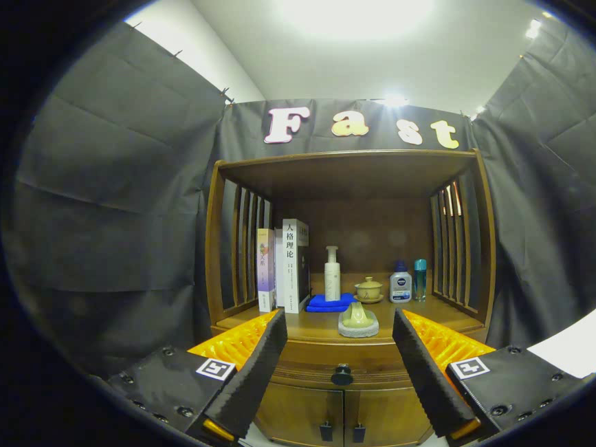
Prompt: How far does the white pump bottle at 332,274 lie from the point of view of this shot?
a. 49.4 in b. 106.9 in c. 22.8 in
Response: c.

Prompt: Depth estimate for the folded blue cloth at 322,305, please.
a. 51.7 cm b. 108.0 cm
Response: a.

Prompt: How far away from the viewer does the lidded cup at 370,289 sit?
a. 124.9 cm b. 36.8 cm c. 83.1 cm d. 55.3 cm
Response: d.

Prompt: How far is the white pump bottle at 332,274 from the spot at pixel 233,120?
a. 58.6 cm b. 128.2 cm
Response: b.

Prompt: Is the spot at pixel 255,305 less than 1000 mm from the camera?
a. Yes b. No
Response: a.

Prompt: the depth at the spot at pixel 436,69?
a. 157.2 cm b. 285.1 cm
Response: a.

